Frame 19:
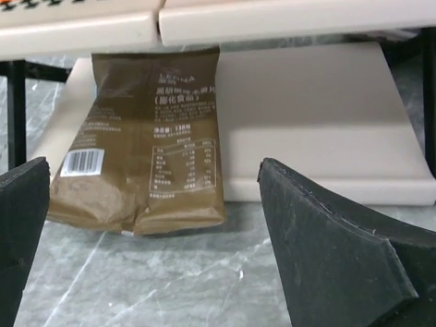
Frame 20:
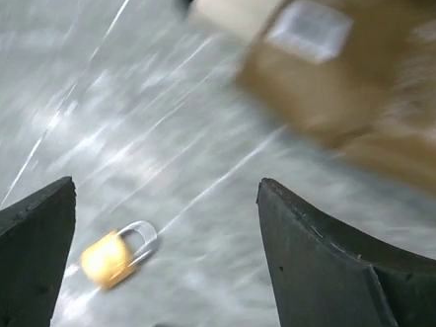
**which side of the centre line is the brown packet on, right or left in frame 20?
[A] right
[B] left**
A

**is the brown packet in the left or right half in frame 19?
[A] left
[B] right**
A

